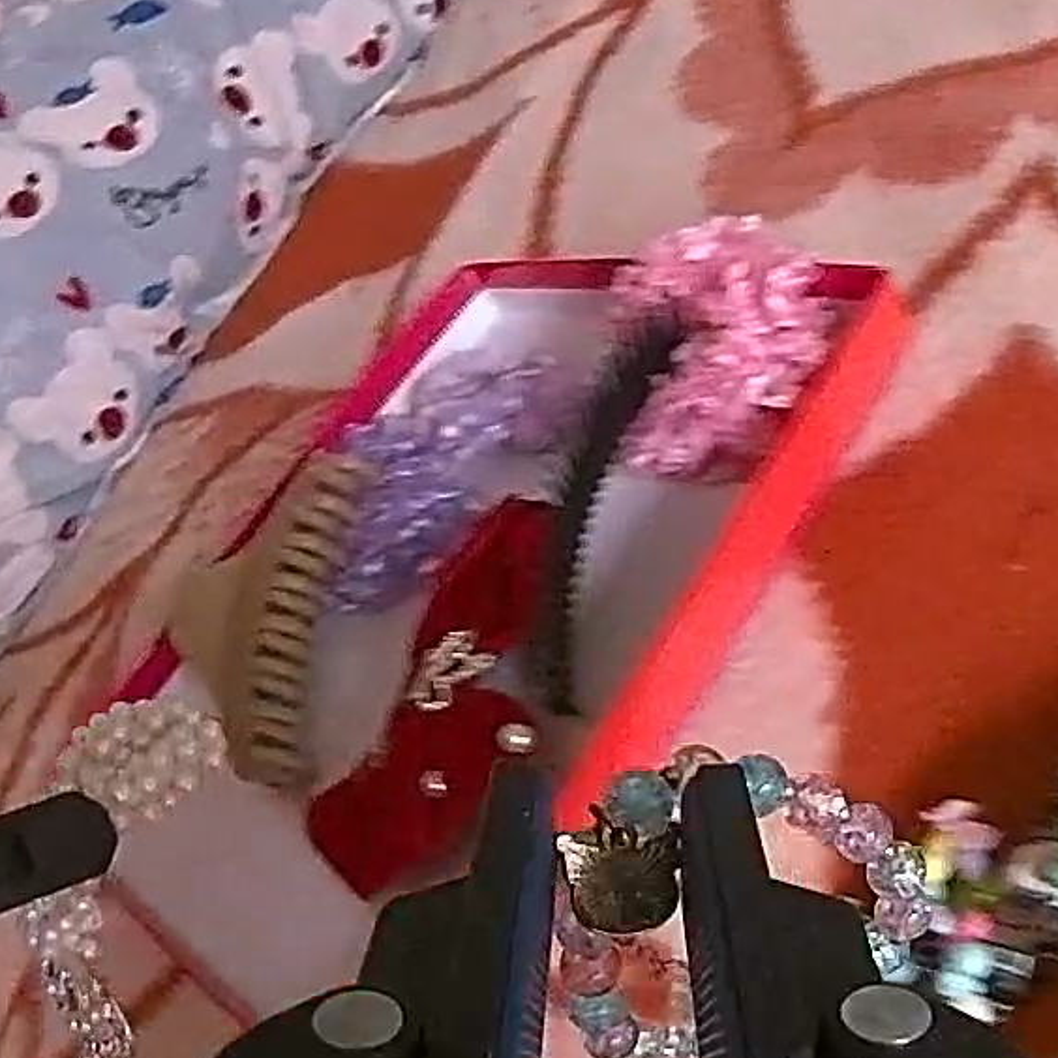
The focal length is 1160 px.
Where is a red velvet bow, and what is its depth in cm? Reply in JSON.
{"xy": [398, 815], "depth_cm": 30.8}
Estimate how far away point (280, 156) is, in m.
0.651
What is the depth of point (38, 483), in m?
0.561
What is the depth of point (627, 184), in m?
0.508
